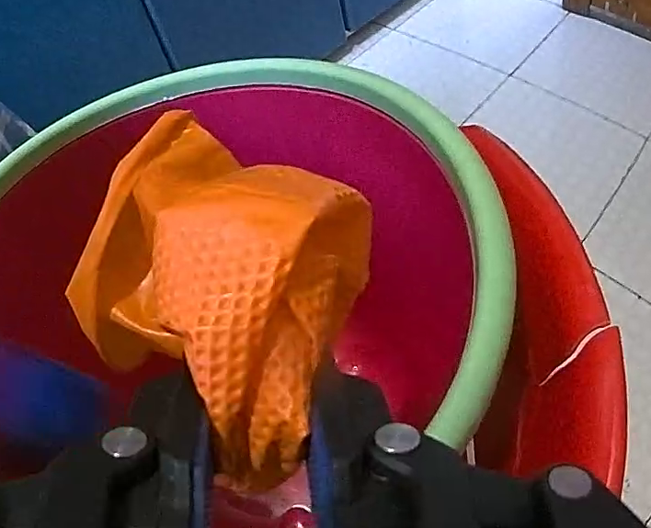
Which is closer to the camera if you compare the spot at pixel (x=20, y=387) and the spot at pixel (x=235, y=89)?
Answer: The spot at pixel (x=20, y=387).
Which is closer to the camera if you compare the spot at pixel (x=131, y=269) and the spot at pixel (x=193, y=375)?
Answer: The spot at pixel (x=193, y=375).
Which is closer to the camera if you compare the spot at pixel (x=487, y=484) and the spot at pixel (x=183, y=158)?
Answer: The spot at pixel (x=487, y=484).
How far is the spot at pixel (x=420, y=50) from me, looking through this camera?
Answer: 109.4 centimetres.
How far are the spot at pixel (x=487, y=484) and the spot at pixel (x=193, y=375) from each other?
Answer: 5.3 centimetres.
